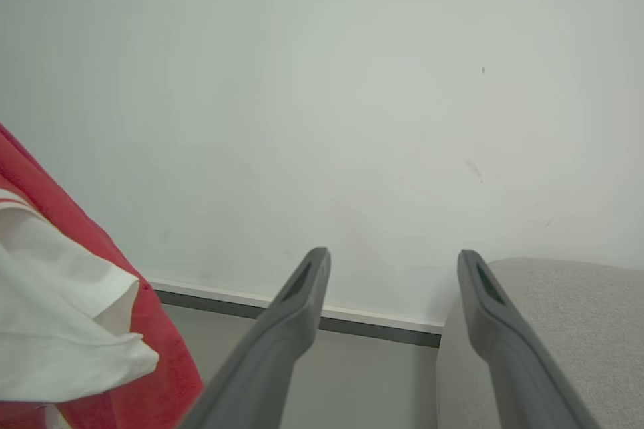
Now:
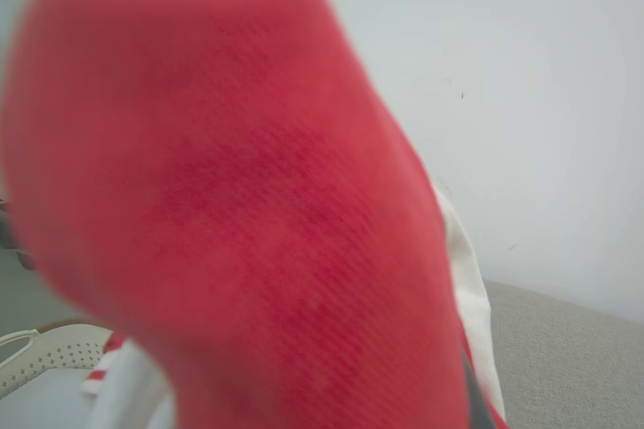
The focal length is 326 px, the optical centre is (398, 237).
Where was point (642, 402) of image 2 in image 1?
out of view
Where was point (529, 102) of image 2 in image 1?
[553, 62]
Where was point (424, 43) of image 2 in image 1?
[437, 9]
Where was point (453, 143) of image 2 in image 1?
[476, 115]
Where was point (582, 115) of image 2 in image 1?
[608, 70]
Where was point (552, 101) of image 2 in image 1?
[576, 58]
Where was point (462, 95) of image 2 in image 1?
[482, 62]
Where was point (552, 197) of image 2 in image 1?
[583, 161]
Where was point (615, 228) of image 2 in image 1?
out of view
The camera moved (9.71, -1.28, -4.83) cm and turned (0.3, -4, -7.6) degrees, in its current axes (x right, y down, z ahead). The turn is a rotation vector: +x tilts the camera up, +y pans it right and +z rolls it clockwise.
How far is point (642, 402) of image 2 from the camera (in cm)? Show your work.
Same point in image 1: out of view, so can't triangulate
Depth ≈ 33.0 cm
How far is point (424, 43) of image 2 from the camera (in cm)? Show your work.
Same point in image 1: (437, 9)
Lens distortion: small
Corrected for the turn = (437, 9) rotated by (-0.3, 4, 7.6) degrees = (490, 17)
Disparity in x = 490 − 424 = 66 px
Pixels from centre = 490 − 398 = 92 px
Depth = (focal length × move right − pixels from centre × move ahead) / disparity = (326 × 9.71 − 92 × (-4.83)) / 66 = (3165.46 − (-444.36)) / 66 = 3609.82 / 66 = 54.7 cm
